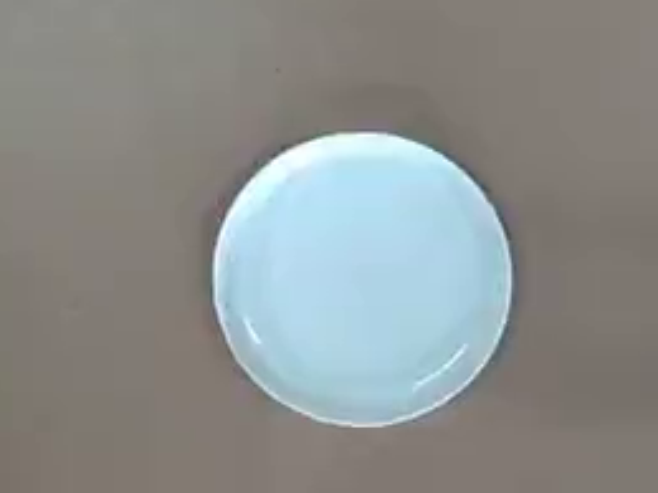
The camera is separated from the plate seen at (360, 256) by 61.6 cm.
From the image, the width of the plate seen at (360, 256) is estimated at 18.6 cm.
